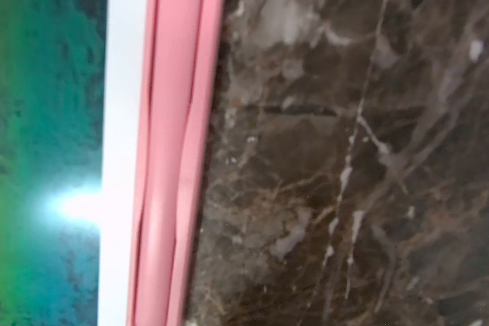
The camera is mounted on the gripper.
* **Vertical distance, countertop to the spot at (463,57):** 0 mm
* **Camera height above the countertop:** 82 mm
